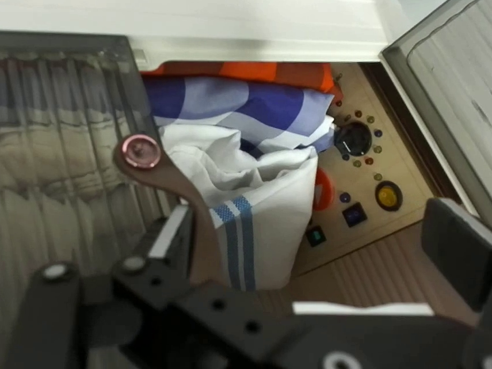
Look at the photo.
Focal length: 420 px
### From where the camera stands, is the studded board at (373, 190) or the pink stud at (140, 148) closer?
the pink stud

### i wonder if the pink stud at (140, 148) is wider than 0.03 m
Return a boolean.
false

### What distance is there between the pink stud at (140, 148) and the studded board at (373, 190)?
21 cm

